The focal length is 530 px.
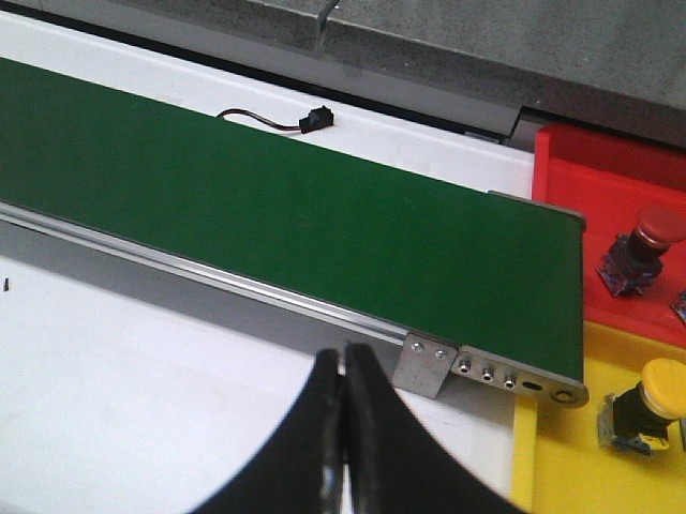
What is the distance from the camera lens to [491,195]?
0.425m

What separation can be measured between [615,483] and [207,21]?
0.573 m

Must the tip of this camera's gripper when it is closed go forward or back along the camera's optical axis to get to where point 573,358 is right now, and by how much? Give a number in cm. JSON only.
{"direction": "forward", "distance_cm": 21.5}

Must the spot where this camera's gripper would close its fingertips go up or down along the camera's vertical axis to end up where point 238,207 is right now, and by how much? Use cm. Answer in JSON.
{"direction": "up", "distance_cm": 6.0}

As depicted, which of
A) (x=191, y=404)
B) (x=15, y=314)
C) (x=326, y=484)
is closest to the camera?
(x=326, y=484)

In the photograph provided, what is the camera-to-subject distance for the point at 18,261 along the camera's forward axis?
425mm

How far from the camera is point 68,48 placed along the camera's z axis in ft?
2.050

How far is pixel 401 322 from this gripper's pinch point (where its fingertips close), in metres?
0.225

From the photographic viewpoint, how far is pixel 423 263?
1.220 ft

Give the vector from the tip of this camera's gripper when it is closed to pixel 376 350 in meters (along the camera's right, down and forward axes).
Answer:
(0.025, 0.048, 0.281)

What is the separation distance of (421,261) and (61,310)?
0.271 m

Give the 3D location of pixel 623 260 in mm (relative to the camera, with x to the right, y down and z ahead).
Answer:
(234, 13, 440)

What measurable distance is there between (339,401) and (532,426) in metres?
0.295

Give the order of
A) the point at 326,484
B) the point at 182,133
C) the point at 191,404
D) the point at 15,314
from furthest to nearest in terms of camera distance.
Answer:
the point at 182,133, the point at 15,314, the point at 191,404, the point at 326,484

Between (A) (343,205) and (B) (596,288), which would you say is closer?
(A) (343,205)

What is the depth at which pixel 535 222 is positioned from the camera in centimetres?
41.0

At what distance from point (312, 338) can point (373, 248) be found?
0.287 feet

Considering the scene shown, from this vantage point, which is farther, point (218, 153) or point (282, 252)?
point (218, 153)

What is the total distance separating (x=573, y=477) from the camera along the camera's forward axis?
1.153ft

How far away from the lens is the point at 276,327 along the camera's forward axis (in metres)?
0.408

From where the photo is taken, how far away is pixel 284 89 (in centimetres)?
61.3

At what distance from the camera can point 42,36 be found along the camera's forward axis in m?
0.636

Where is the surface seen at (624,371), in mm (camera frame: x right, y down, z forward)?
(218, 97, 408)

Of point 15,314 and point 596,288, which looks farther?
point 596,288

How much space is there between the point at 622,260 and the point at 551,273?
0.349 ft

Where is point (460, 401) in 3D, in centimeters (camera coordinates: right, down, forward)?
(8.7, 11.2, 38.1)

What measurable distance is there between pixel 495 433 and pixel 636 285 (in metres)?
0.185
